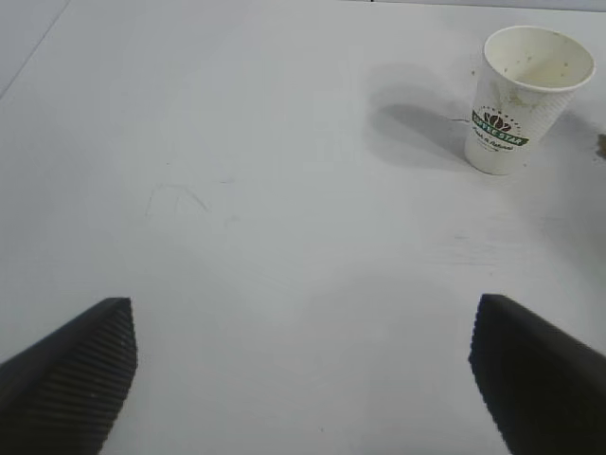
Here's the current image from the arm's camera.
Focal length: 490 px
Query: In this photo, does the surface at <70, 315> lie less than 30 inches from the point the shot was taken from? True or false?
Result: True.
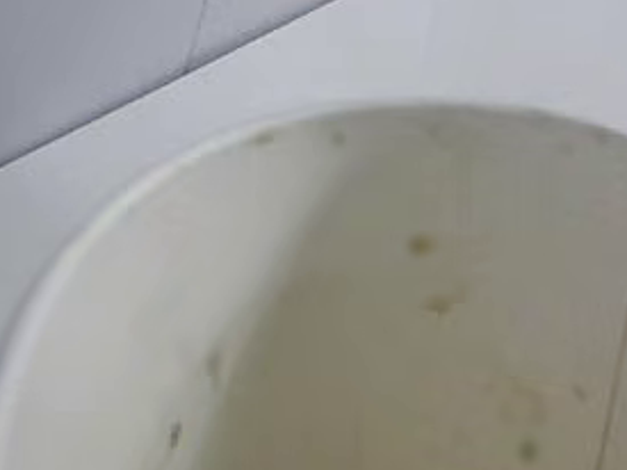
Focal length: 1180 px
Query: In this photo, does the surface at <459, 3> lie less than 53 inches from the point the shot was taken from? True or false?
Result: True.
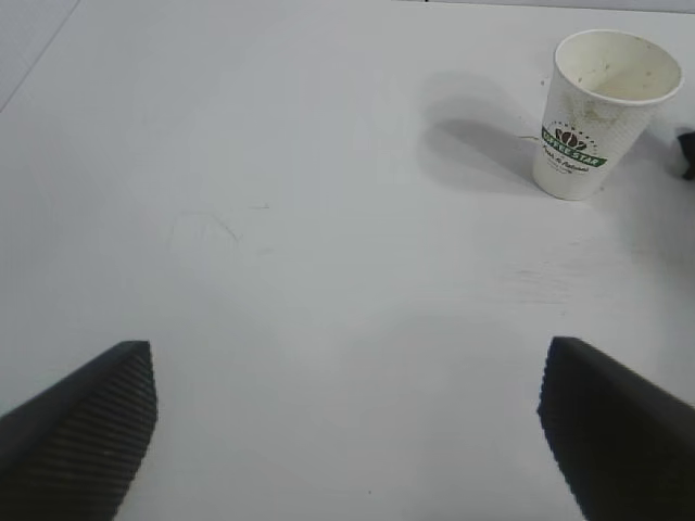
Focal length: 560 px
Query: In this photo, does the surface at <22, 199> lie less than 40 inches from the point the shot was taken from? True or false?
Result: True.
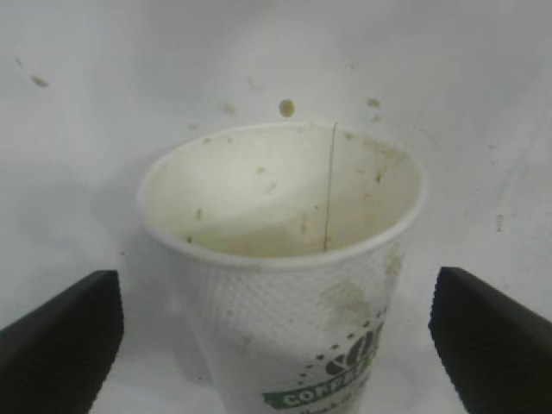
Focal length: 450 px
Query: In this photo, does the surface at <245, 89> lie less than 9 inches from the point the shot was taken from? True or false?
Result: True.
